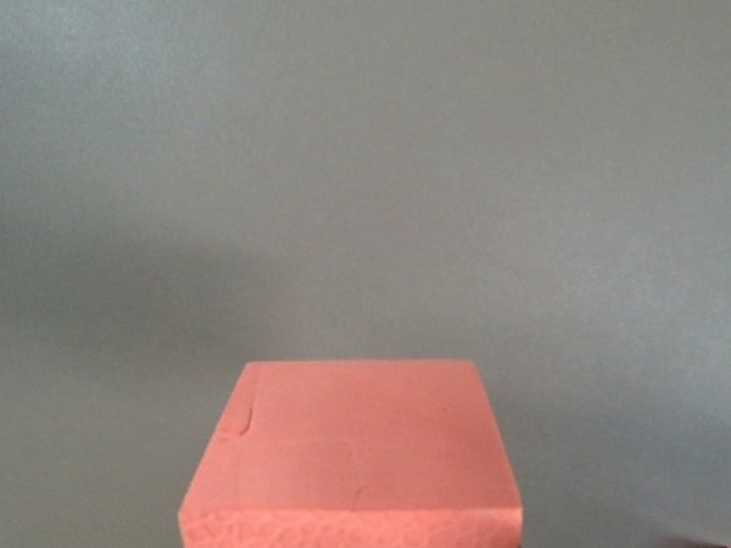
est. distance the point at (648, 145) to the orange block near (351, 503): 28 centimetres
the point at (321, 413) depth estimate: 14 centimetres
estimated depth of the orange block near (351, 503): 11 centimetres
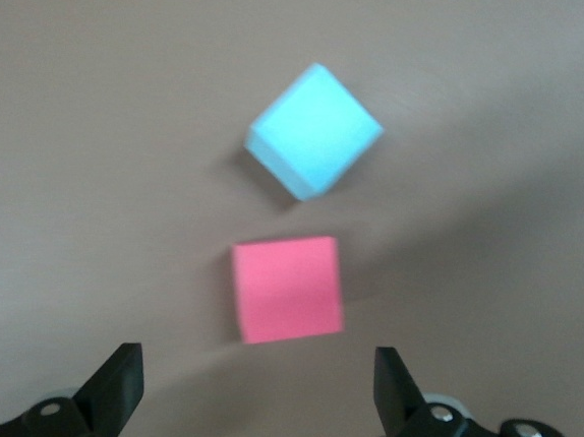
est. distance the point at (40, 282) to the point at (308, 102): 22 centimetres
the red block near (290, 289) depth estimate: 24 centimetres
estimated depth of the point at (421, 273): 32 centimetres
